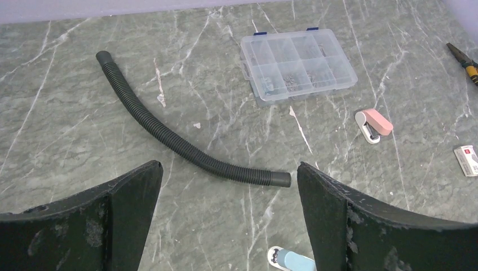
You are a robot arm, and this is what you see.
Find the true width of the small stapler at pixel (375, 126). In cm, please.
about 4.6 centimetres
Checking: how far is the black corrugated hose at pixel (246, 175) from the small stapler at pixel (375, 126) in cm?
about 26.2 centimetres
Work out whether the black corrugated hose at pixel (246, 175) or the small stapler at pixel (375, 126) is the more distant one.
the small stapler
